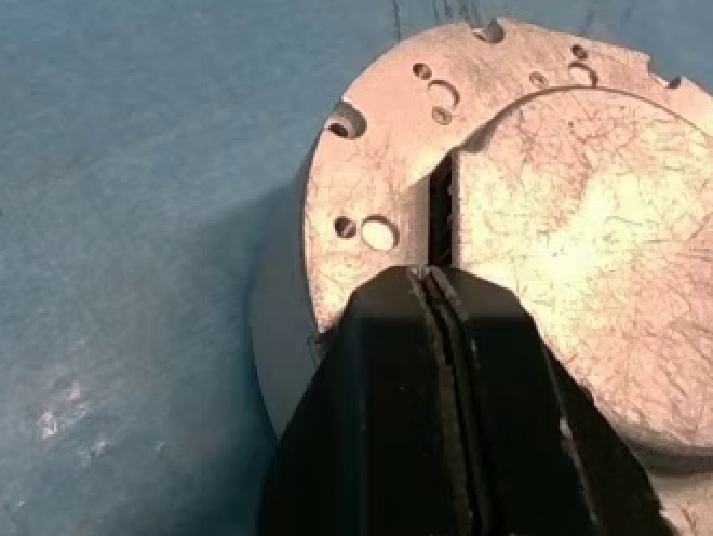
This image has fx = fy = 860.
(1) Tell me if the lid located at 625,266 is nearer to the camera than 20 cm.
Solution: yes
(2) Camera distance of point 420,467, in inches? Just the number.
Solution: 2.6
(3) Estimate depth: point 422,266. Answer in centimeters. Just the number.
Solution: 11.1
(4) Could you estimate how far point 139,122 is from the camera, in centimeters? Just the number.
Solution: 15.4
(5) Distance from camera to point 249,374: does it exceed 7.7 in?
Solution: no
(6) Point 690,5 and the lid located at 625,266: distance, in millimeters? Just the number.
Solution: 173
